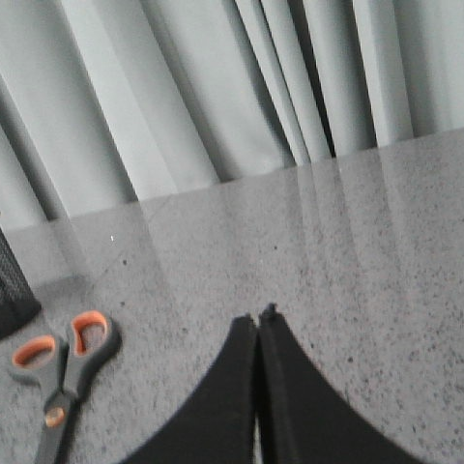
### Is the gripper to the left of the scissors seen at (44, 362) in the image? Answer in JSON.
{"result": false}

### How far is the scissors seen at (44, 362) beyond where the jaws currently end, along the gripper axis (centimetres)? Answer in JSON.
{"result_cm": 18.0}

